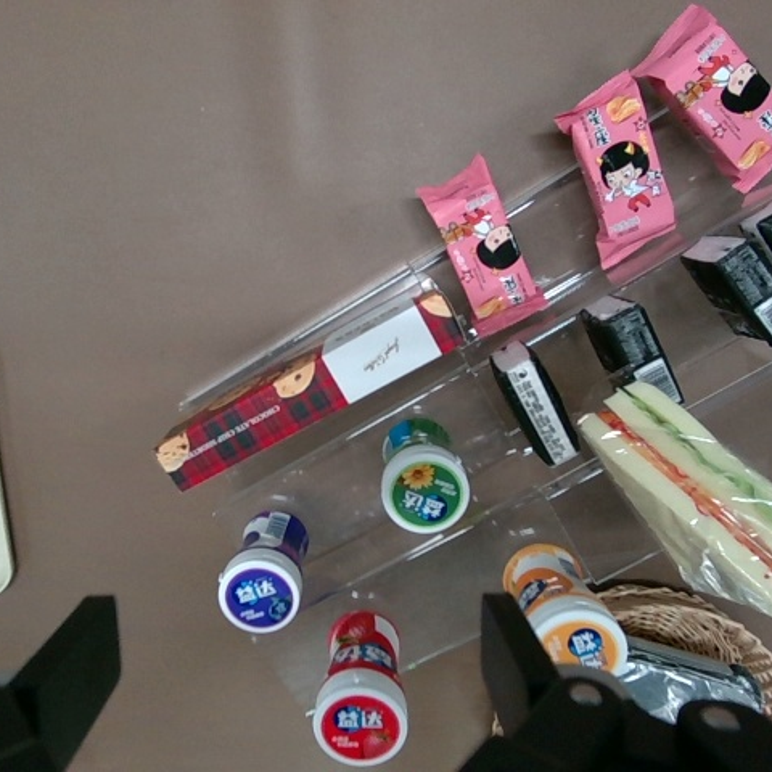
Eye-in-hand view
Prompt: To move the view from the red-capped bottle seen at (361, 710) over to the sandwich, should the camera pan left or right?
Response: right

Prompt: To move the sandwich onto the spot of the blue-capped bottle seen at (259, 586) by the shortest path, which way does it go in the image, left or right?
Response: left

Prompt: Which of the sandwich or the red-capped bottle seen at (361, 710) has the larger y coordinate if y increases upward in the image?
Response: the sandwich

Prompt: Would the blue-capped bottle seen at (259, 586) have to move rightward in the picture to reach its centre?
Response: yes

